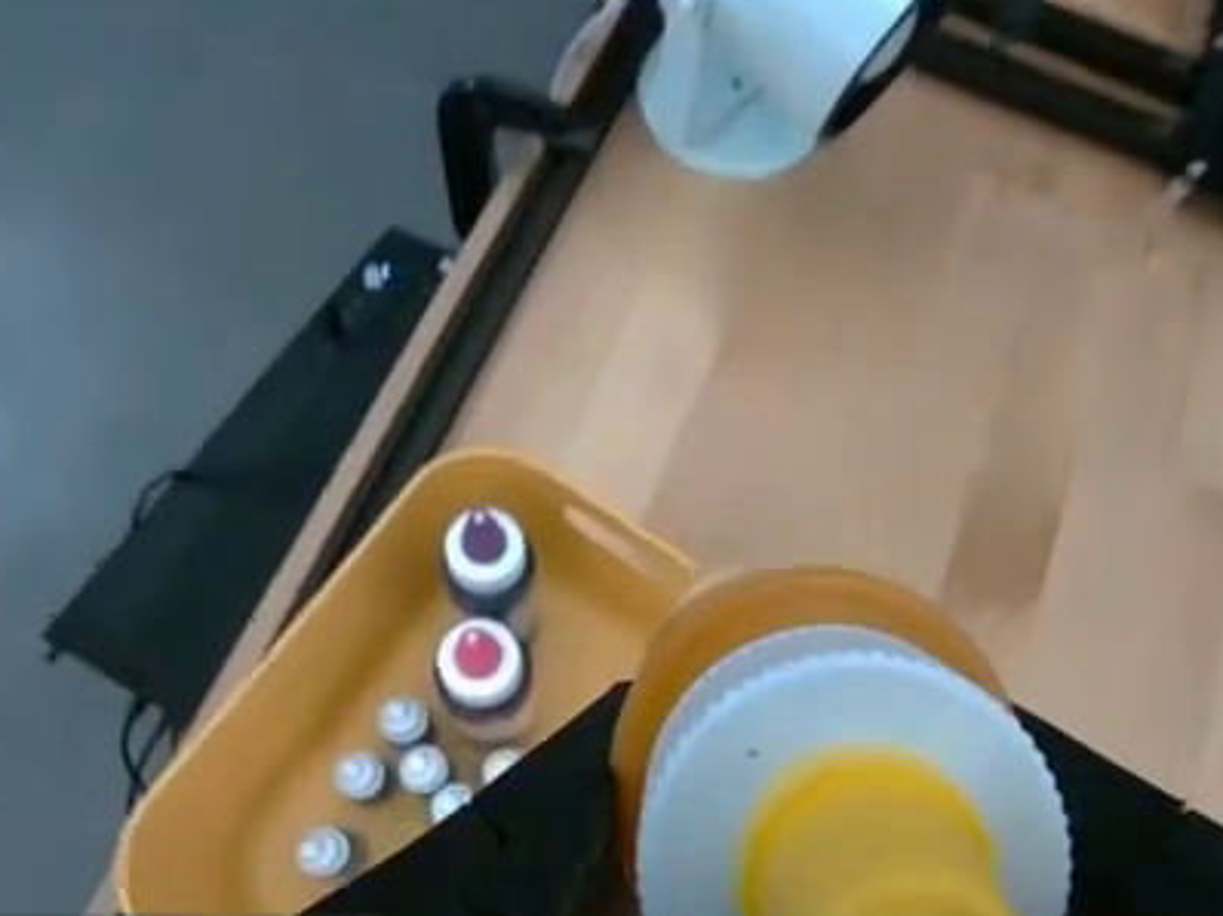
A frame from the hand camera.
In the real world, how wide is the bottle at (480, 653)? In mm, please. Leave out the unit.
31
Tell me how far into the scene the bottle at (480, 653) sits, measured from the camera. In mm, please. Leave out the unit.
334
